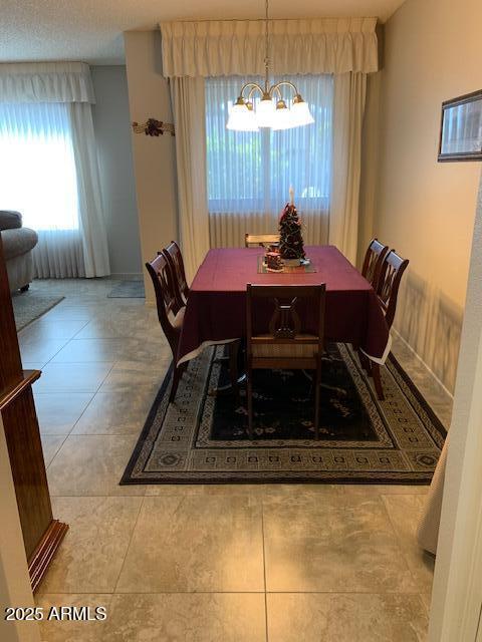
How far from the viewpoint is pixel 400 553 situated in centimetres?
187

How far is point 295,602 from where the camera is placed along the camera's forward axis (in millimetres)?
1679

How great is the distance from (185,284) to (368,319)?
1.48 meters

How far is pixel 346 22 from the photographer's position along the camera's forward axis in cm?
430

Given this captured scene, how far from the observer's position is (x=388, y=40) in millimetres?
4320

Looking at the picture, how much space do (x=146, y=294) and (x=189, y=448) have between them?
9.58ft

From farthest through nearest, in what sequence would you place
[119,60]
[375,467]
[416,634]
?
[119,60]
[375,467]
[416,634]

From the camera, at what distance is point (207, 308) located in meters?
2.71

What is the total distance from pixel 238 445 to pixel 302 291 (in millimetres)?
887

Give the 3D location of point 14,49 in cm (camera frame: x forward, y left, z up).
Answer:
(497, 229, 275)

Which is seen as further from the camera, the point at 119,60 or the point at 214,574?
the point at 119,60

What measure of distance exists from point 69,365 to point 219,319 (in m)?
1.56

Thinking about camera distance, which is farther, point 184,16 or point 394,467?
point 184,16

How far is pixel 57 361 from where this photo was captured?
12.4ft

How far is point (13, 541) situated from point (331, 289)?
1925mm

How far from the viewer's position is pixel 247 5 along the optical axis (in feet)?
12.8

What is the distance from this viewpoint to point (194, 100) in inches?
179

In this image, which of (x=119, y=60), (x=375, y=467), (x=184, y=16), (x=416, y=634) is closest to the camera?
(x=416, y=634)

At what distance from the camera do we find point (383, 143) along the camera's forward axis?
4.51 metres

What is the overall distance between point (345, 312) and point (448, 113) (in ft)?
4.54

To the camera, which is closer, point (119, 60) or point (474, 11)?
point (474, 11)

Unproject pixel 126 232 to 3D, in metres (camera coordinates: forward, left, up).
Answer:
(6.41, 1.50, 1.16)

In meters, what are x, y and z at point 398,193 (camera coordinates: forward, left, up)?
(4.09, -1.31, 1.06)
